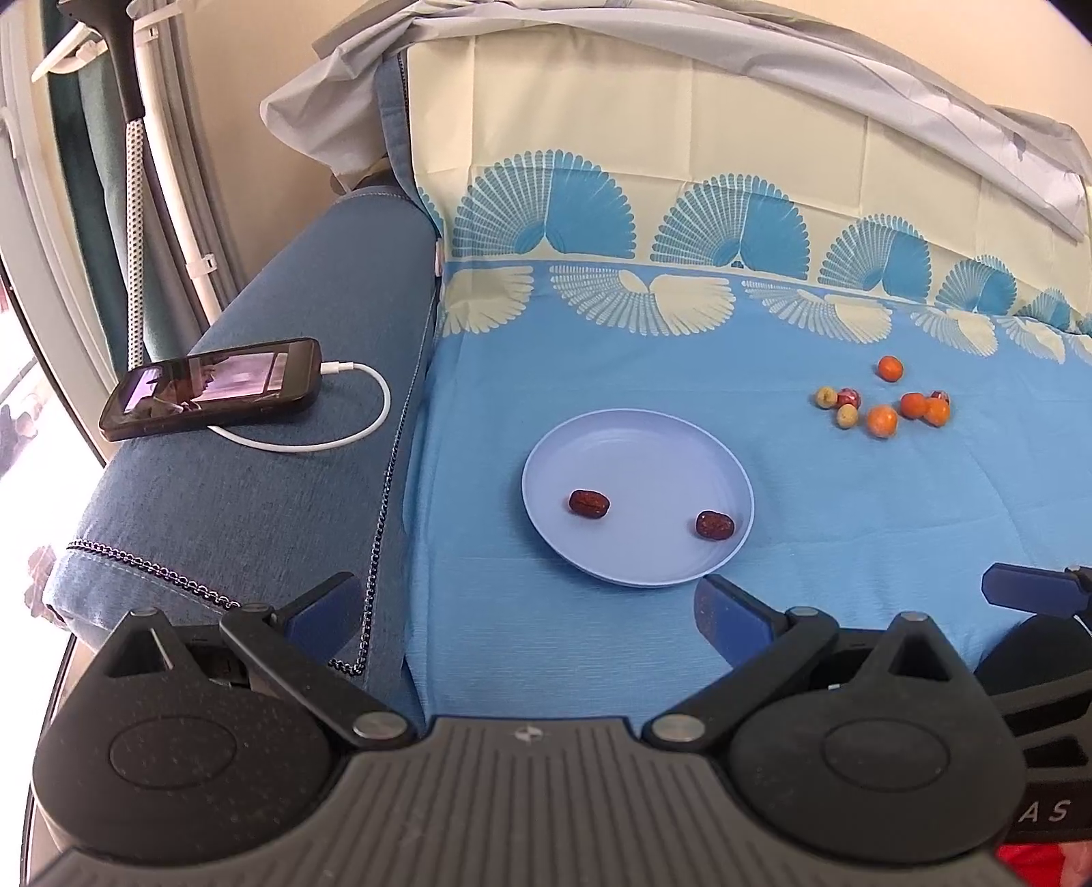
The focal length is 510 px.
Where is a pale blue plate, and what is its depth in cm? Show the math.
Position in the image: (661, 469)
Endpoints: (523, 498), (753, 498)
Apparent span = 753 - 523 = 230 px
True span ≈ 19.8 cm
Distance from the camera = focal length · true span / apparent span = 510 · 19.8 / 230 = 43.9 cm
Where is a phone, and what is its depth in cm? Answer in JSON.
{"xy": [267, 380], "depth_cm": 29.3}
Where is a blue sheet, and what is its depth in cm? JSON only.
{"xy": [866, 531], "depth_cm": 40.1}
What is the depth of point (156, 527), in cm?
21.6
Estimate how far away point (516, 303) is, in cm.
68.7
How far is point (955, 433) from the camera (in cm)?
48.4
